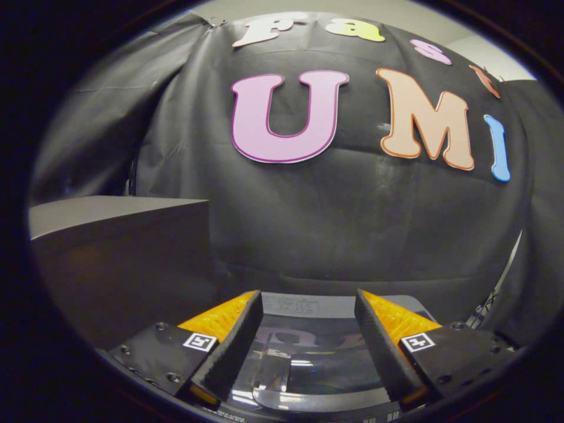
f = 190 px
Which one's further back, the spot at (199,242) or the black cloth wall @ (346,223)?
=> the black cloth wall @ (346,223)
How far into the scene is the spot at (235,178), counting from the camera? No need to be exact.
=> 45cm
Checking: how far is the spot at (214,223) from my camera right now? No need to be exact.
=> 48cm
